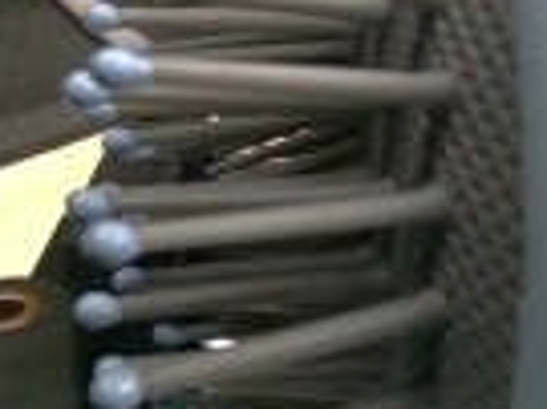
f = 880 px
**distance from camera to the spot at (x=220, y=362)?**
Approx. 2.9 inches.

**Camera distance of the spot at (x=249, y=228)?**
Approx. 3.0 inches.

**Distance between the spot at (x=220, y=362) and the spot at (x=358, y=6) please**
Approx. 1.3 inches.

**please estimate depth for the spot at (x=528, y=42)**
Approx. 2.3 inches.

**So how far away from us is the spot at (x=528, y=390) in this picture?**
Approx. 2.4 inches.

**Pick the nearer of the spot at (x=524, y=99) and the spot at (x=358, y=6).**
The spot at (x=524, y=99).

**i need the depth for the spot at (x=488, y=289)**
Approx. 2.7 inches.

